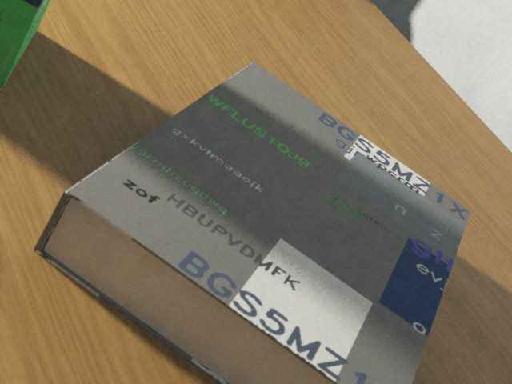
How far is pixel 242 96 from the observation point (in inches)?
17.26

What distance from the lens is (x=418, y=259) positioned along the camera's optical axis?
1.312 feet

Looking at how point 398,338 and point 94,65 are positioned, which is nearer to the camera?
point 398,338

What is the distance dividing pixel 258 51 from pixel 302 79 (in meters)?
0.031

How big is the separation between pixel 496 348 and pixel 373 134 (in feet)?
0.547

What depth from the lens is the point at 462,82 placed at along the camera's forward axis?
763mm

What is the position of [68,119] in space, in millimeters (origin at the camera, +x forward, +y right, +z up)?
(402, -77, 30)

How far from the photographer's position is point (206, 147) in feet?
1.257

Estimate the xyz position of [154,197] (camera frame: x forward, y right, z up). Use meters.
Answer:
(0.335, -0.035, -0.002)

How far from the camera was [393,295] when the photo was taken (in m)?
0.366

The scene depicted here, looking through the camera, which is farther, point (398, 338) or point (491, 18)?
point (491, 18)

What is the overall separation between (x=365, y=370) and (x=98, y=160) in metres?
0.140

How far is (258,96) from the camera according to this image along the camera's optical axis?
44.8 cm

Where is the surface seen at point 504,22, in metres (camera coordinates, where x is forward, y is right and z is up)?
(0.738, 0.188, 0.128)

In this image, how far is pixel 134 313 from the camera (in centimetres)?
32.3

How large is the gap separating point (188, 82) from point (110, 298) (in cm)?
18.8

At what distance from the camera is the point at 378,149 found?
47.0cm

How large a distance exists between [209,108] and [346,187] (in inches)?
2.67

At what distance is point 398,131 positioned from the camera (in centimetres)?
58.2

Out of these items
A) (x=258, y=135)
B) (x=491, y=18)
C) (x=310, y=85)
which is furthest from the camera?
(x=491, y=18)

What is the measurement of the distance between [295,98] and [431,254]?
0.106 m

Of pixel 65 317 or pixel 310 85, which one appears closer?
pixel 65 317

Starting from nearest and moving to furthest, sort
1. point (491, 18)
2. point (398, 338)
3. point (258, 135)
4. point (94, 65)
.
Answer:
point (398, 338) → point (258, 135) → point (94, 65) → point (491, 18)
